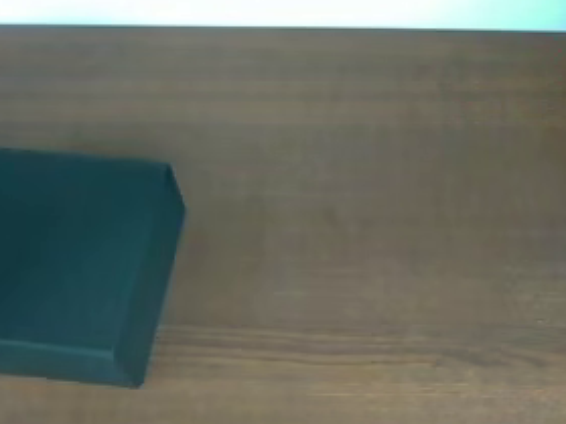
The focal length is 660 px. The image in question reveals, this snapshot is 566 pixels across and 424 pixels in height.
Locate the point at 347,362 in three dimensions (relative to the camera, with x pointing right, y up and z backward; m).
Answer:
(0.059, -0.134, -0.580)

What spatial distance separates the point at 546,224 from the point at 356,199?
194 millimetres

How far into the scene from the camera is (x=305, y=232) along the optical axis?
0.653 meters

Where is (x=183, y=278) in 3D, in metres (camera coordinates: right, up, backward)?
(-0.091, -0.064, -0.637)

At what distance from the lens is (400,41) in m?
0.782

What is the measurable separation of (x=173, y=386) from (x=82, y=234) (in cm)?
15.1

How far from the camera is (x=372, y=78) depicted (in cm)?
75.3

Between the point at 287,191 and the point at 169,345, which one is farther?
the point at 287,191

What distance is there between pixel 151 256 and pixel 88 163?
0.106 metres

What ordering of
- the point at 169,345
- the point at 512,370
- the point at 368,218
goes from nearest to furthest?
the point at 512,370 < the point at 169,345 < the point at 368,218

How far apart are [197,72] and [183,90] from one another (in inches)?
1.21

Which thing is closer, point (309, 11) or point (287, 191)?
point (287, 191)

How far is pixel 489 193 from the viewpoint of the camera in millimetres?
660

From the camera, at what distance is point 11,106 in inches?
30.21

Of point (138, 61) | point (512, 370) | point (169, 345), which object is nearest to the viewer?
point (512, 370)

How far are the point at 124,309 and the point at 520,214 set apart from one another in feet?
1.272

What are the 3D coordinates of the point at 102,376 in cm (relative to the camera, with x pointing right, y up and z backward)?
(-14.7, -13.6, -56.3)

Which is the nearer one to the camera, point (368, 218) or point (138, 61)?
point (368, 218)

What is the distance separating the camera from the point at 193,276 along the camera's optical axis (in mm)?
637

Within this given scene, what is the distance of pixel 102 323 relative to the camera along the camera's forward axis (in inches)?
20.76

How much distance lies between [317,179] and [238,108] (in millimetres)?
130

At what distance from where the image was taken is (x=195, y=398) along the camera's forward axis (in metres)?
0.575

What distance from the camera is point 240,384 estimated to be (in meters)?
0.578
